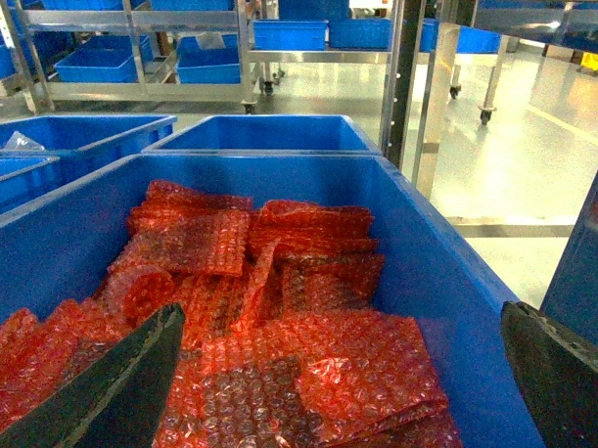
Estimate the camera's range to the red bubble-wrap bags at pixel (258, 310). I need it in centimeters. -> 33.0 cm
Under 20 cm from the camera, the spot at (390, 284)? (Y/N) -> N
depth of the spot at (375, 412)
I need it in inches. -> 8.8 in
